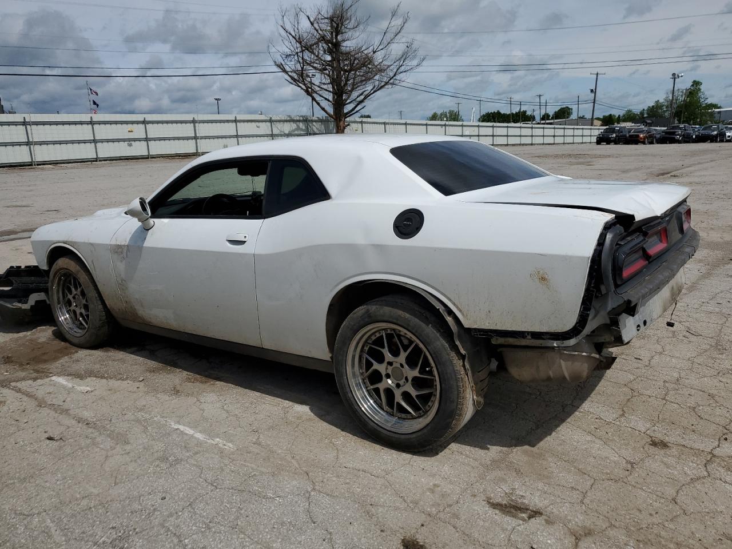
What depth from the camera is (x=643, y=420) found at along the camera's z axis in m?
3.28

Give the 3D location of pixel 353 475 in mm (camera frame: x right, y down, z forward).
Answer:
(-60, 982, 2867)

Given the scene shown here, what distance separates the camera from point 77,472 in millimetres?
2979

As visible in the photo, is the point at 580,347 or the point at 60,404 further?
the point at 60,404

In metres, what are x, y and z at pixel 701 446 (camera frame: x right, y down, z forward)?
(1.70, 0.87, 2.98)

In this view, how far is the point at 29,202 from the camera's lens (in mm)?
14820

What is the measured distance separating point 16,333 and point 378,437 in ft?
13.1

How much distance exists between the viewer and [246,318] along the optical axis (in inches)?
143

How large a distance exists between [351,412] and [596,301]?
4.69 ft

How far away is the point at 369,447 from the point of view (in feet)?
10.3

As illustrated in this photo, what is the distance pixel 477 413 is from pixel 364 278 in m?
1.11

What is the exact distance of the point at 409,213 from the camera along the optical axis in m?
2.95

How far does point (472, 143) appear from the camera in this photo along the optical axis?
4199mm

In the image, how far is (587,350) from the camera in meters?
2.71

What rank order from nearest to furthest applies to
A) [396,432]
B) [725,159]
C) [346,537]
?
[346,537], [396,432], [725,159]

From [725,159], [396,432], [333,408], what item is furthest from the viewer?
[725,159]

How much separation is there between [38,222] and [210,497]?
10526 millimetres

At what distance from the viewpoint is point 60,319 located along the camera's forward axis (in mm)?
4945

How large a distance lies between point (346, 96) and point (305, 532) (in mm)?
36424

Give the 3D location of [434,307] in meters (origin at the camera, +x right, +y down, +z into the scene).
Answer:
(0.34, 0.17, 2.91)

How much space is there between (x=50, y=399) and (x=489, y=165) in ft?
10.7

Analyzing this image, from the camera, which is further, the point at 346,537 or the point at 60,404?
the point at 60,404

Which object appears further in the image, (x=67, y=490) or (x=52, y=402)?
(x=52, y=402)
